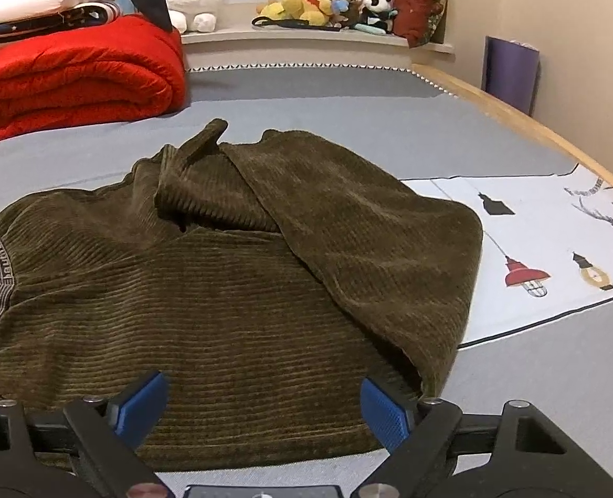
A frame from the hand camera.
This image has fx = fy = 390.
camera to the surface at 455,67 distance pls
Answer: 58 in.
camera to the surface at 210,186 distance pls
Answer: 20 in.
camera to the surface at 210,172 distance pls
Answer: 22 in.
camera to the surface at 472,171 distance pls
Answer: 27 in.
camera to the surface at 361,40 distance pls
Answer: 55 in.
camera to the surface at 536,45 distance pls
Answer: 47 in.
